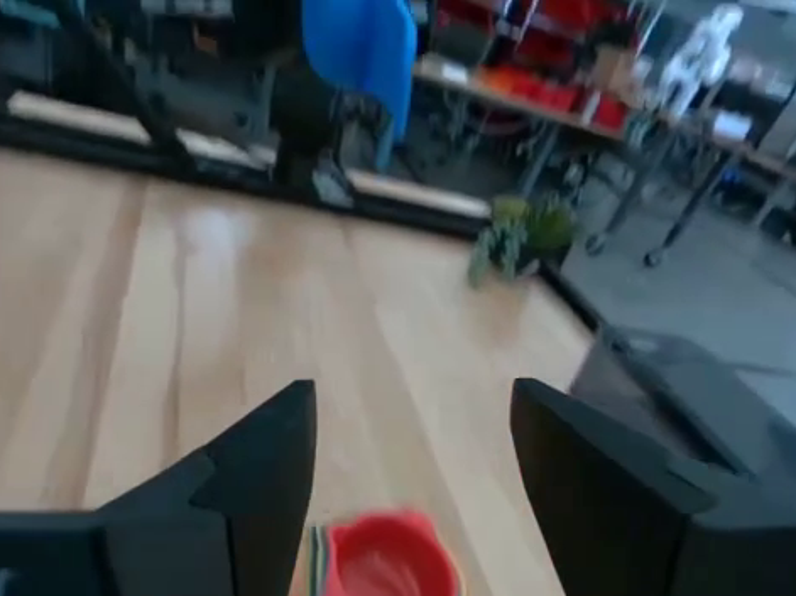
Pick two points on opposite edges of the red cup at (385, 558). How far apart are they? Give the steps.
Real size ≈ 6.4 cm
Edges: (313, 558), (450, 558)
Size in the image = 450 − 313 = 137 px
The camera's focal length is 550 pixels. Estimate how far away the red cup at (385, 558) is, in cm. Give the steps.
Distance from the camera = focal length × real size / size in the image = 550 × 6.4 / 137 = 25.7 cm
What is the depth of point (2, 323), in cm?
38.1
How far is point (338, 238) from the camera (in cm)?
66.2
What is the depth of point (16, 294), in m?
0.409
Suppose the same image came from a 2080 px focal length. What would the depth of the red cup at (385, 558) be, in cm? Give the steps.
Distance from the camera = focal length × real size / size in the image = 2080 × 6.4 / 137 = 97.2 cm
